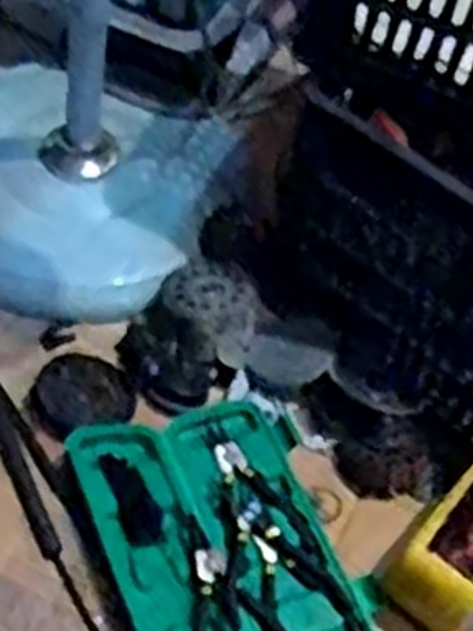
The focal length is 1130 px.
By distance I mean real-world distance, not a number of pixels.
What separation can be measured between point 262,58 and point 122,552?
2.500 feet

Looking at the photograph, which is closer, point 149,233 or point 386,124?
point 386,124

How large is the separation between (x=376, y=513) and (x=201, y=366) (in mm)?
229

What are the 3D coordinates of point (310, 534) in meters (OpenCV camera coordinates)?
(0.070, 0.206, 1.057)

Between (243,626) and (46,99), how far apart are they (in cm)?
67.0

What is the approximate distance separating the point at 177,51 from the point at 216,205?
188 mm

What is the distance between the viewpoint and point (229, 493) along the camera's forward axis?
105.9cm

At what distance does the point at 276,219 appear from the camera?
120.9cm

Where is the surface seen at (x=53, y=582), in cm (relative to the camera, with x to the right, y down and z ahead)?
(-16.5, 24.1, 99.4)

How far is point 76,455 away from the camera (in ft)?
3.369

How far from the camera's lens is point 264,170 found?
1.247m

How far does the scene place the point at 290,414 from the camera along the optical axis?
1.140 meters

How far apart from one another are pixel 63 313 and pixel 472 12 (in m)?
0.504

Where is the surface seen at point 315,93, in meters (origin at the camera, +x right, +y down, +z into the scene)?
(0.073, -0.210, 1.125)

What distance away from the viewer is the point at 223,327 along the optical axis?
3.798 ft

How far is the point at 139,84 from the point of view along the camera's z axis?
4.452 ft

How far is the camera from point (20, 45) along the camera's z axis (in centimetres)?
145.2

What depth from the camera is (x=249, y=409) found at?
44.77 inches

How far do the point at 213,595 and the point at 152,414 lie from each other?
21.9cm
